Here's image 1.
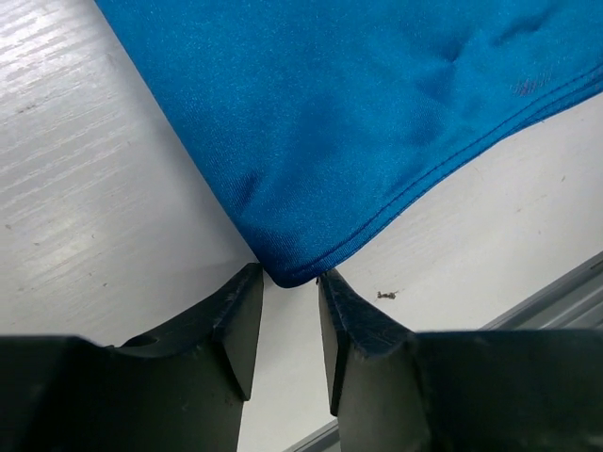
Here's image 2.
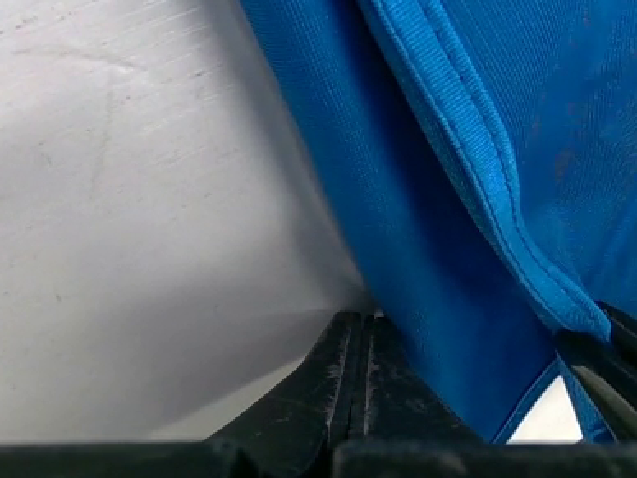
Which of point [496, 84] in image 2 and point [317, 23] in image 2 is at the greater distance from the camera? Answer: point [496, 84] in image 2
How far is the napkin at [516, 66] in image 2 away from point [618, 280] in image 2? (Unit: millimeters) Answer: 85 millimetres
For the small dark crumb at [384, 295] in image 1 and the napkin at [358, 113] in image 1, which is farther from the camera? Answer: the small dark crumb
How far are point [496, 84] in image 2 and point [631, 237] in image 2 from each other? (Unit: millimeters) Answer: 79 millimetres
